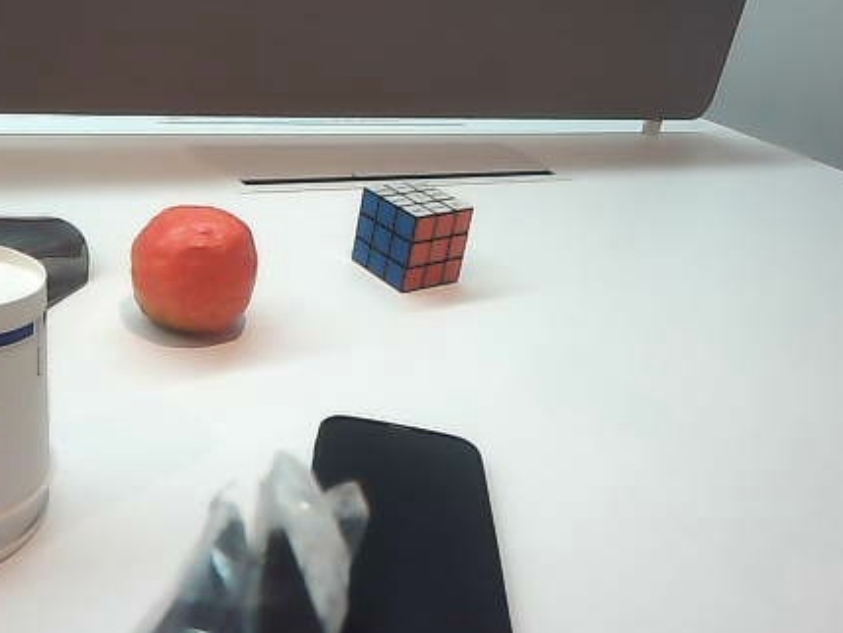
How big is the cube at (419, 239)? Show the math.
True size: about 7.8 cm
Edge pixels: (355, 228), (464, 247)
Size in the image = sqrt((464 - 355)^2 + (247 - 228)^2) = 111 px
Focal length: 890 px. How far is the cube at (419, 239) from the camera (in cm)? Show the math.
Depth = focal length * true size / size in the image = 890 * 7.8 / 111 = 62.5 cm
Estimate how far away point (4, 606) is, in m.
0.317
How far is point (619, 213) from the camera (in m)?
0.860
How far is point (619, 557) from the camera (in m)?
0.396
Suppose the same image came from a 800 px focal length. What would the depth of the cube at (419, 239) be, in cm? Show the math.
Depth = focal length * true size / size in the image = 800 * 7.8 / 111 = 56.2 cm
